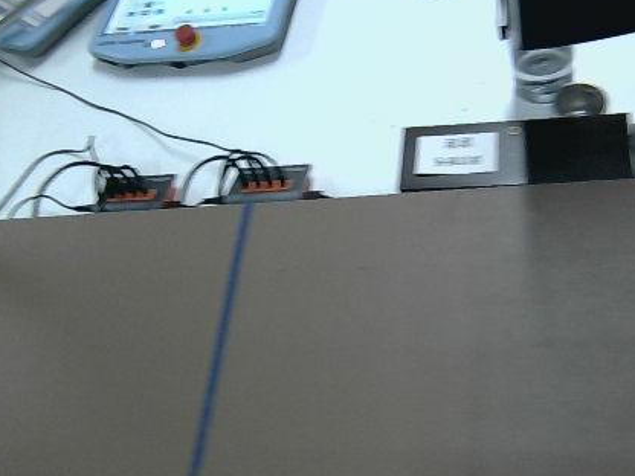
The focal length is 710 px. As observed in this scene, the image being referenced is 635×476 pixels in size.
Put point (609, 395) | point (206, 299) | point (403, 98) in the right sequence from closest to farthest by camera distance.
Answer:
point (609, 395)
point (206, 299)
point (403, 98)

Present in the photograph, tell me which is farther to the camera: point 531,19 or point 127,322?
point 127,322

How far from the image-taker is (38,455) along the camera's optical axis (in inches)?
25.44

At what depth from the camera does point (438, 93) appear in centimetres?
83.8

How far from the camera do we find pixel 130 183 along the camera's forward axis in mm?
872

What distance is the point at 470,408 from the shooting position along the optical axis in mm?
535

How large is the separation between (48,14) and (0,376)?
0.65 meters

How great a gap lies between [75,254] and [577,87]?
0.56 metres

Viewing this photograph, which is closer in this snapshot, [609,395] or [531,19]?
[609,395]

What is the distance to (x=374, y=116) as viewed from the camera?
2.796 ft

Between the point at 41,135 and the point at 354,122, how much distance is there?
0.47m

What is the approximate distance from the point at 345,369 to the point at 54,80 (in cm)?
74.1

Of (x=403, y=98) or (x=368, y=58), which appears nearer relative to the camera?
(x=403, y=98)

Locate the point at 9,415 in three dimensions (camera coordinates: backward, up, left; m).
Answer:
(-0.680, -0.167, 0.287)

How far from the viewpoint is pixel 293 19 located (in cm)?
99.7

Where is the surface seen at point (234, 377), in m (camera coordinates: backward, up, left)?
(-0.620, -0.122, 0.072)

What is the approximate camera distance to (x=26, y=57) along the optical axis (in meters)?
1.15

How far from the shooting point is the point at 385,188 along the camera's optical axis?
30.85 inches

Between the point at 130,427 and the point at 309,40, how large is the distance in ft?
1.86

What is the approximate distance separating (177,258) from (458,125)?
32.5cm

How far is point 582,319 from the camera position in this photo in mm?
541

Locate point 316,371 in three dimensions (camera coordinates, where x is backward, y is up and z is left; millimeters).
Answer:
(-596, -113, 1)

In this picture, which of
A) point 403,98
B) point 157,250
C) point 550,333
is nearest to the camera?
point 550,333
